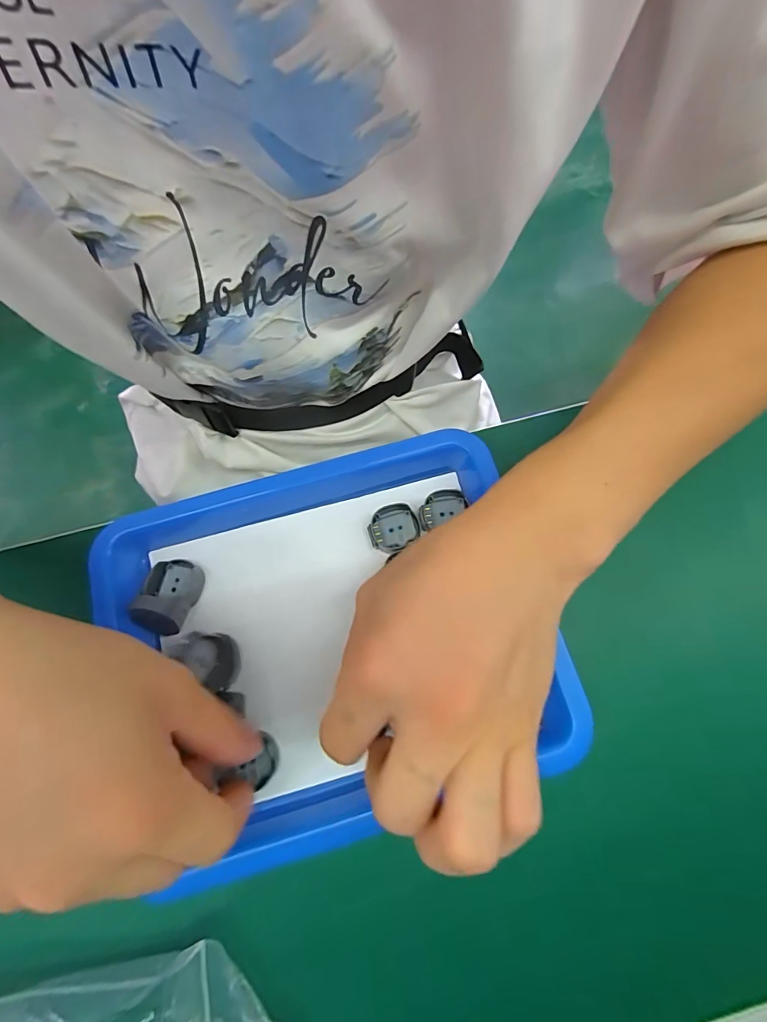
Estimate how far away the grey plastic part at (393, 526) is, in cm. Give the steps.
Opposite edges: (371, 544), (413, 512)
True size ≈ 2.9 cm
Size in pixels = sqrt((413 - 371)^2 + (544 - 512)^2) = 53 px
Focal length ≈ 440 px
Depth = focal length * true size / size in pixels = 440 * 2.9 / 53 = 24.1 cm
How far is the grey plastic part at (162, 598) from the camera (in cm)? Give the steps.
Opposite edges: (188, 561), (147, 631)
True size ≈ 4.2 cm
Size in pixels = sqrt((188 - 147)^2 + (631 - 561)^2) = 81 px
Depth = focal length * true size / size in pixels = 440 * 4.2 / 81 = 22.8 cm
